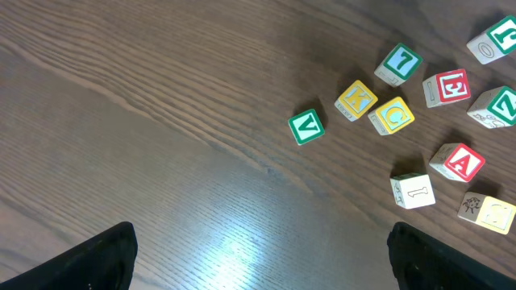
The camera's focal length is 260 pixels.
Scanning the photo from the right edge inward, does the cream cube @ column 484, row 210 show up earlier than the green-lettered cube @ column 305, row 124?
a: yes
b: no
a
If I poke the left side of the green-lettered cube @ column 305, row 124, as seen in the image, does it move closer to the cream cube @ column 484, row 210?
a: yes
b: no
a
